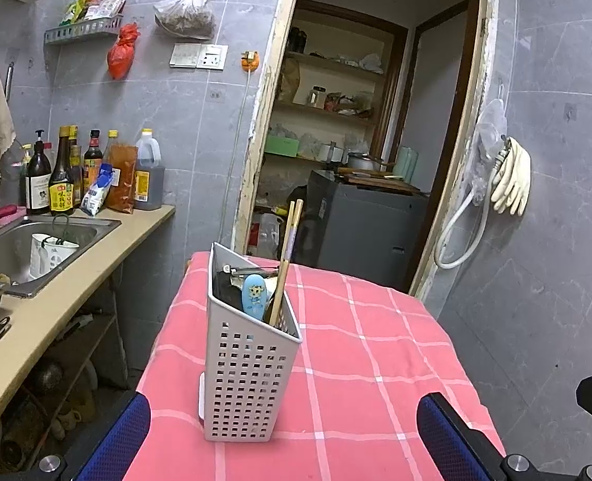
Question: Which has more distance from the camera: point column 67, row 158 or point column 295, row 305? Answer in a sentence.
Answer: The more distant is point column 67, row 158.

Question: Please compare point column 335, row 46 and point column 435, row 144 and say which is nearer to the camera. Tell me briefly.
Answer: Should be point column 435, row 144.

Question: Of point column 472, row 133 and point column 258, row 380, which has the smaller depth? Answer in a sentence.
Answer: That's point column 258, row 380.

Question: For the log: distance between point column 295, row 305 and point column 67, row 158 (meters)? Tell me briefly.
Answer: Just about 0.79 meters.

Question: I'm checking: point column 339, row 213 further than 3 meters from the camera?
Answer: Nope.

